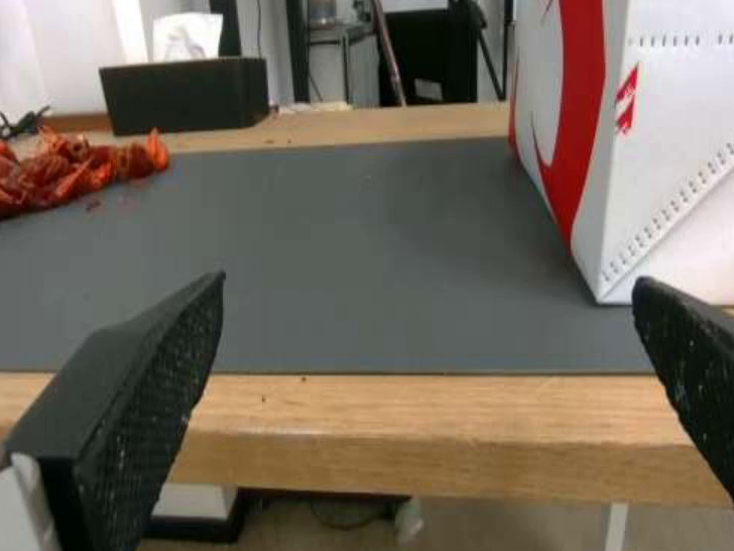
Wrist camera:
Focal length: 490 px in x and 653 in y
### What's the depth to pixel (676, 21) in centimetres? No need to be exact.
20 cm.

### What's the distance between pixel (241, 391) and pixel (451, 431) in centimetres? No need to be exact.
9 cm.

### Depth of pixel (451, 431) from the viewer in centimetres? No need to be exact.
18 cm.

